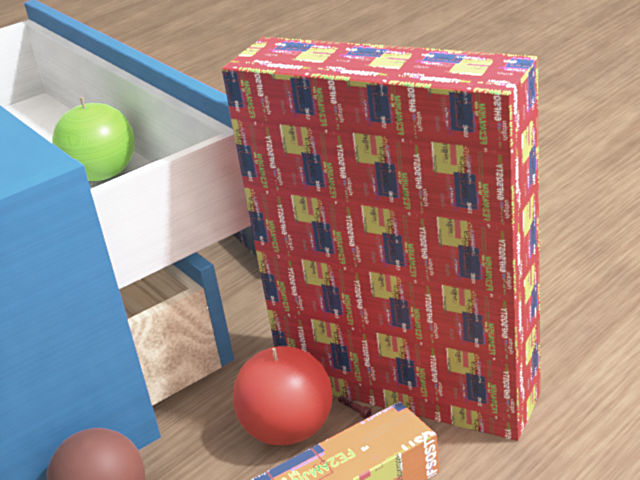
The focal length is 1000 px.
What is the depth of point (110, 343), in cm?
70.3
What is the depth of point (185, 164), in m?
0.71
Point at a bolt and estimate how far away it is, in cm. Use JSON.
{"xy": [356, 407], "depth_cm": 75.6}
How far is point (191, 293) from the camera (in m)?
0.76
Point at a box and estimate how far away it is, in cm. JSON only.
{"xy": [398, 220], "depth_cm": 65.6}
